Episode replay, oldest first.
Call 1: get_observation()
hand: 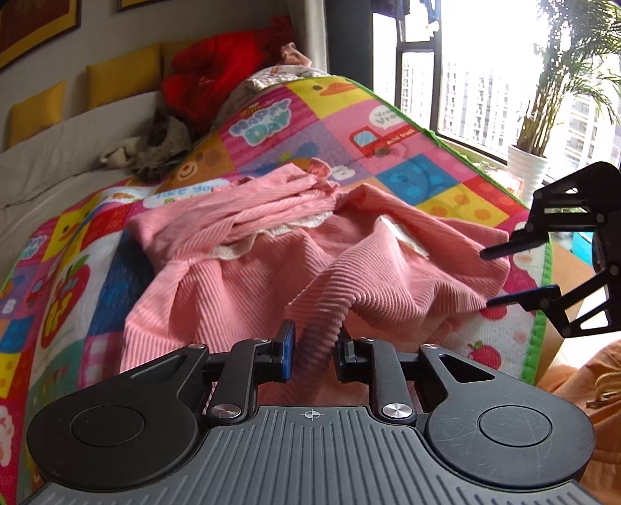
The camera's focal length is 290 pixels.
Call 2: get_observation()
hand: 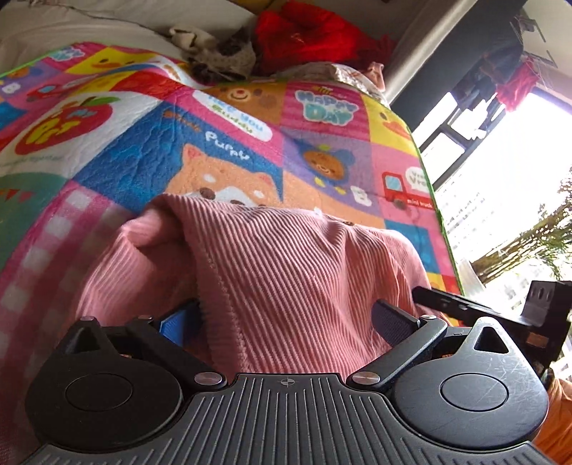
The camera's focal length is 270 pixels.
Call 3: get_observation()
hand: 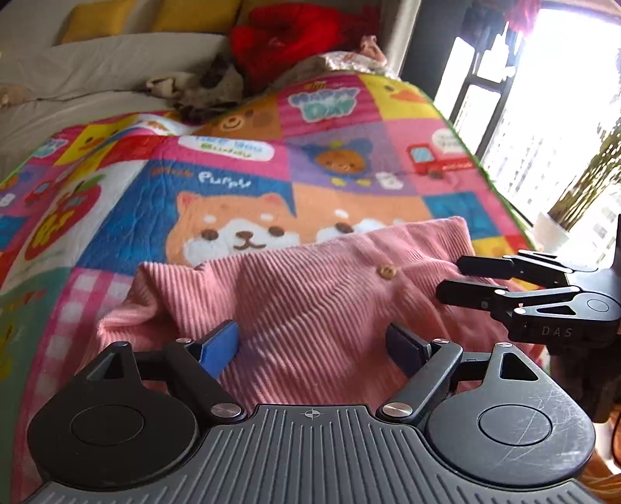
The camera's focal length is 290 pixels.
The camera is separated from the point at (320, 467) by 0.04 m.
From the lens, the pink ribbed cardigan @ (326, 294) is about 0.15 m away.
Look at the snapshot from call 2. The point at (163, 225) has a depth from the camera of 0.14 m.
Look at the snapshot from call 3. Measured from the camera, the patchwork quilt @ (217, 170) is 0.34 m away.
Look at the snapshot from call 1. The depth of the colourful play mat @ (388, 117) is 0.50 m.
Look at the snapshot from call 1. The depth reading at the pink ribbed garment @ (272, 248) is 0.27 m.
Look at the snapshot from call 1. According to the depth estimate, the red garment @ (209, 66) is 0.89 m from the camera.
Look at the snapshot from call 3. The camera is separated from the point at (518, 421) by 0.05 m.
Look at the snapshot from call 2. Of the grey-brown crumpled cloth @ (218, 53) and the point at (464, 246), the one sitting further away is the point at (464, 246).
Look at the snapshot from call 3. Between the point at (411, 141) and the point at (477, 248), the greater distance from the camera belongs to the point at (411, 141).
